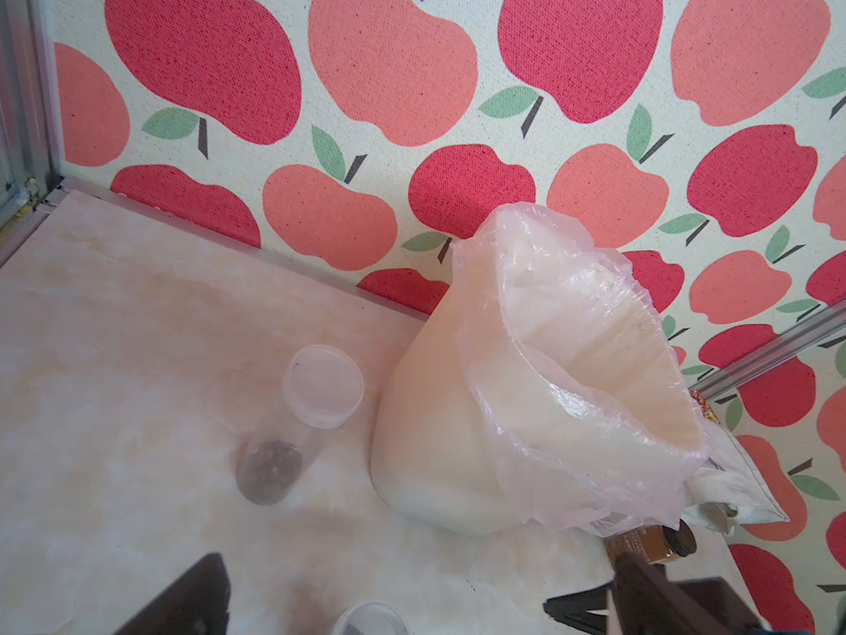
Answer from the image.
claw tip to the lid near (x=322, y=383) distance:
18.8cm
